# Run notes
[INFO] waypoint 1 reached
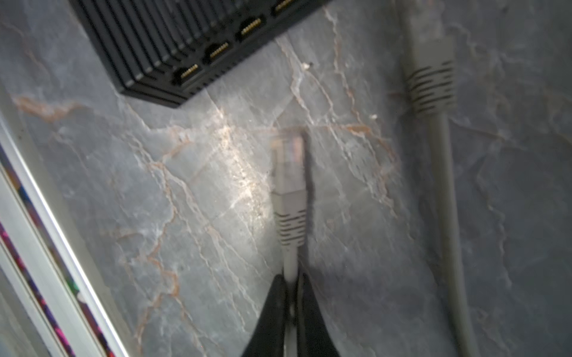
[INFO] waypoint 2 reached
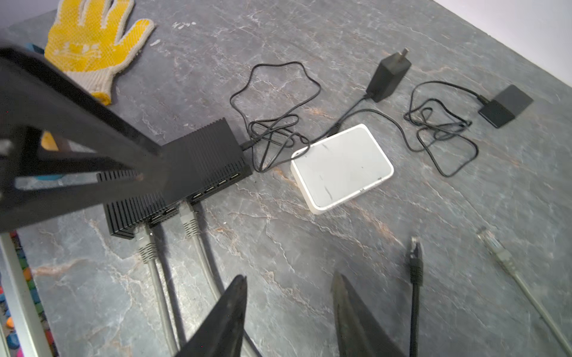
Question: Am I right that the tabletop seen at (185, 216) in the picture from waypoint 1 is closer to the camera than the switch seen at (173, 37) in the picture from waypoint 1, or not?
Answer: No

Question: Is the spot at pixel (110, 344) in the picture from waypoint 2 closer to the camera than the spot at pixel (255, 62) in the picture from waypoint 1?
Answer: No

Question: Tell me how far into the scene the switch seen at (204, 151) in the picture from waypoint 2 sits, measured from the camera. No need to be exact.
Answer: Around 221 mm

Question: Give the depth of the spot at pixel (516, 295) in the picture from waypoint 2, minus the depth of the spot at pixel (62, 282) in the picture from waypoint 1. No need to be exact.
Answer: 81 mm

